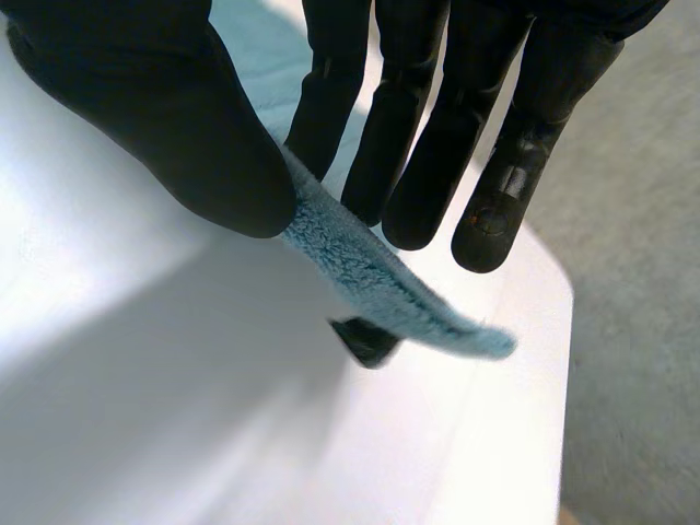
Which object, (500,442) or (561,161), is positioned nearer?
(500,442)

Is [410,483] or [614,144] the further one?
[614,144]

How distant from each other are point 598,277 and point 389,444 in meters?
0.54

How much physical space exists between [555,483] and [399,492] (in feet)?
0.64

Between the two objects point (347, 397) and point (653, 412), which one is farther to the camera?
point (653, 412)

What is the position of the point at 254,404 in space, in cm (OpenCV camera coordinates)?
(-5.1, 8.1, 23.9)

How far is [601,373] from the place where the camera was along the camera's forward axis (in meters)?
0.74

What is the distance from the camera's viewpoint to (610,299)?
67.5 cm

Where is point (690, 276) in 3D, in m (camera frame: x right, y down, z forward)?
(0.493, 0.025, 0.610)

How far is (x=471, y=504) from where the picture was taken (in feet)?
0.97

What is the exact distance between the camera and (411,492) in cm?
27.0

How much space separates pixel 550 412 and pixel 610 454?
510mm

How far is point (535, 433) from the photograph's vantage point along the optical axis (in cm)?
39.7

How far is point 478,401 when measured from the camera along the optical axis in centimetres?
36.0

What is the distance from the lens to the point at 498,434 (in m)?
0.36

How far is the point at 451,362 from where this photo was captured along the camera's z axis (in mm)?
356

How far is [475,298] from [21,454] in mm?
395

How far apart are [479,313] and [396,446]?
204 mm

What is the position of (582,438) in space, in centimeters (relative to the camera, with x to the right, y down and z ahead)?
(44.9, 34.0, 81.1)

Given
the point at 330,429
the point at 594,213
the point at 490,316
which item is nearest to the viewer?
the point at 330,429

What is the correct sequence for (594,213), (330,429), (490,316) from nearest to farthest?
(330,429), (490,316), (594,213)

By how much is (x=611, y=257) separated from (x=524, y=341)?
0.29 meters

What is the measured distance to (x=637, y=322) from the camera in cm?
67.3
